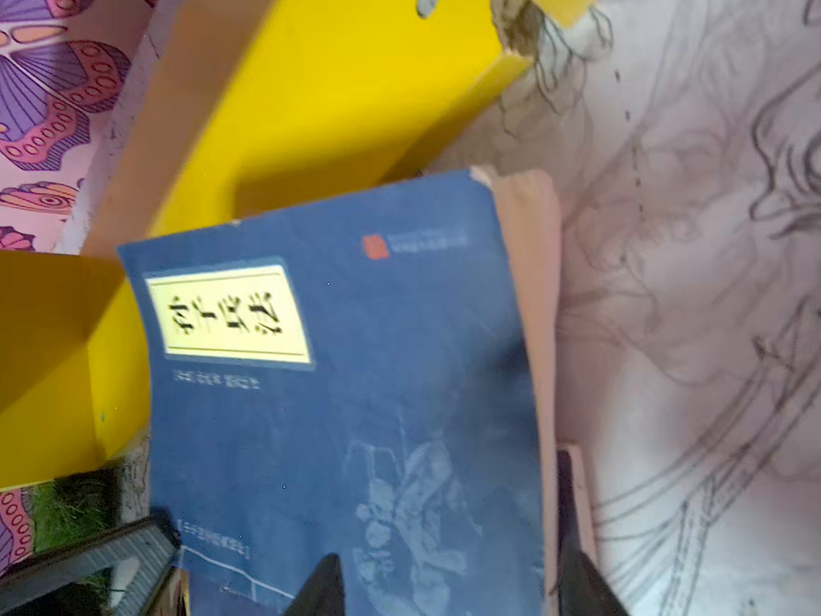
How far forward is the navy book at (347,407), measured from the fingertips along where the gripper points? Round it. Write numbers in words. -> Two inches.
Tell me whether the navy book at (347,407) is left or right of the end effector. -> Left.
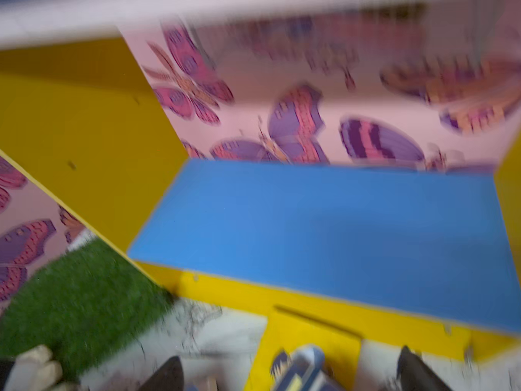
How far forward is the yellow book, measured from the fingertips along where the gripper points? Round it. Write numbers in words. -> Nine inches.
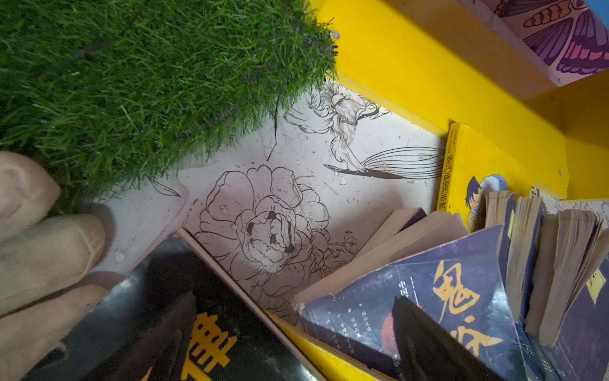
How far forward is the yellow cartoon-boy cover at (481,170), measured from the fingertips along where the gripper points? Round it. Write numbers in words. -> Seven inches.
